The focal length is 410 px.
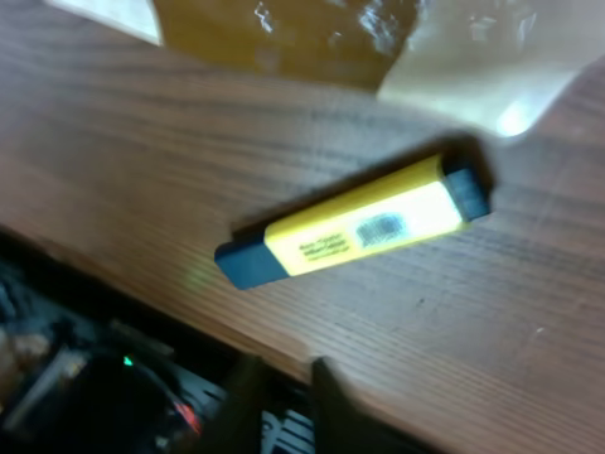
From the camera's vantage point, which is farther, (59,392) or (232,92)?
(59,392)

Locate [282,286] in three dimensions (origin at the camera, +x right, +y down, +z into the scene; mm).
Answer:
(-10, 30, 207)

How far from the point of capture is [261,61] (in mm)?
138

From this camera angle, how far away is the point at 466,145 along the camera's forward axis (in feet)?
0.430

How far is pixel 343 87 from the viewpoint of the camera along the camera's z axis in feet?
0.438

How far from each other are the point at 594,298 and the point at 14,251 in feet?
1.114

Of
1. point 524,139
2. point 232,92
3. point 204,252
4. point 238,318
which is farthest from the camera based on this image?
point 238,318

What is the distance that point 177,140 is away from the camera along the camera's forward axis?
174mm

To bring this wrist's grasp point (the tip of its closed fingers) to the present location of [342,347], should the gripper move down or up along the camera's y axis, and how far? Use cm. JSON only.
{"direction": "down", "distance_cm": 3.0}

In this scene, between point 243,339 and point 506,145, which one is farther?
point 243,339

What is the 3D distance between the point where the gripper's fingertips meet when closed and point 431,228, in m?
0.072

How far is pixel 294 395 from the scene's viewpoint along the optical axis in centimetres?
26.1

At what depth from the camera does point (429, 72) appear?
0.389 feet

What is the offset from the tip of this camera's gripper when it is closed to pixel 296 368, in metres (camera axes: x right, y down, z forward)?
(-0.001, 0.053, 0.156)

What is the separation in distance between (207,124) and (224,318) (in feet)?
0.419

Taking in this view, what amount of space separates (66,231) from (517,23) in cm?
26.0

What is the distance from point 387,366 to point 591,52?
0.164 metres

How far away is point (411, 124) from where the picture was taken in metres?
0.133

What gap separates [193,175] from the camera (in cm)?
18.3

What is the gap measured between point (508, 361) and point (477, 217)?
0.284 ft

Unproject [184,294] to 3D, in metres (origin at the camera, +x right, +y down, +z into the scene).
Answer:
(-0.072, 0.041, 0.246)

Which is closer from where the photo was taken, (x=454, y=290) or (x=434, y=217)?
(x=434, y=217)

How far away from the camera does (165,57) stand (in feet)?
0.496

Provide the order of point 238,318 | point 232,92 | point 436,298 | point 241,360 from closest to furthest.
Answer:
point 232,92, point 436,298, point 238,318, point 241,360

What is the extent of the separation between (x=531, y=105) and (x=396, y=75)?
3.9cm

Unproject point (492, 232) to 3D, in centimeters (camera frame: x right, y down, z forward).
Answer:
(6.7, 0.2, 14.7)

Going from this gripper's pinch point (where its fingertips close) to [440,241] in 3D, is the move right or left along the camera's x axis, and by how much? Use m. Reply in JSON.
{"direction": "right", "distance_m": 0.055}
